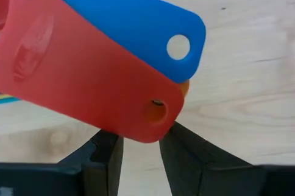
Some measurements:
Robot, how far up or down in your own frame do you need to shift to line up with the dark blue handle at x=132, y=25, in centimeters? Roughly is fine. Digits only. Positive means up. +5
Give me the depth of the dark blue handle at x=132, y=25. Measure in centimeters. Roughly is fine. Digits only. 7
